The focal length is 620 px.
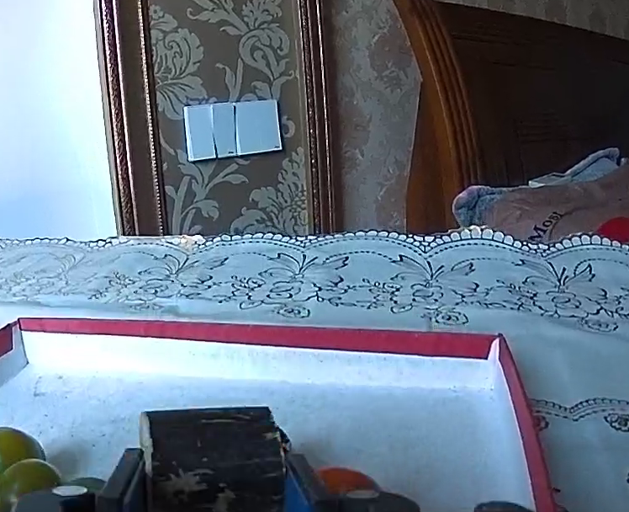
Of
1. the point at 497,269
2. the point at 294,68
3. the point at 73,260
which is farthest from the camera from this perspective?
the point at 294,68

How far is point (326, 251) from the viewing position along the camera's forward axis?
614 millimetres

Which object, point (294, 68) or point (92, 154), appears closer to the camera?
point (92, 154)

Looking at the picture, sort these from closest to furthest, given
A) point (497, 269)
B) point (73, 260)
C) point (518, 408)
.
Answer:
point (518, 408) → point (497, 269) → point (73, 260)

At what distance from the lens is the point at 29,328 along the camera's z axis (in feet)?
1.27

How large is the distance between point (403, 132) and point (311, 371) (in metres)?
1.03

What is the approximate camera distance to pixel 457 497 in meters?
0.26

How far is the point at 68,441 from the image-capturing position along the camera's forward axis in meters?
0.31

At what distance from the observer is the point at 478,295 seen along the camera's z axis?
51.1 cm

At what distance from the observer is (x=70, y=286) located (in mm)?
559

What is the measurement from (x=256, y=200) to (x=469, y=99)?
513mm

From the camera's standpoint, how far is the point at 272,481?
0.416 ft

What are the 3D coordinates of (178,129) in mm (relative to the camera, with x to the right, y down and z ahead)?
(-211, -203, 967)

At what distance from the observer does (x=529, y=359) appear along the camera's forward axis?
15.56 inches

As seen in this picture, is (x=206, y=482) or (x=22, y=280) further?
(x=22, y=280)

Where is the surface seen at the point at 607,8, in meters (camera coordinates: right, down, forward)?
(0.985, -0.816, 1.789)

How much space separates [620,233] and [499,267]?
1.975 feet

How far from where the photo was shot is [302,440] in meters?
0.31

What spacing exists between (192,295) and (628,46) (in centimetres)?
186.7

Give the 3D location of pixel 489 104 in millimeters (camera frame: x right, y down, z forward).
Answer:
(383, -328, 1294)

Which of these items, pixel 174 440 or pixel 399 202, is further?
pixel 399 202

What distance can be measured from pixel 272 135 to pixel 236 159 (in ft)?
0.26

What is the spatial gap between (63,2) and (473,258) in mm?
702
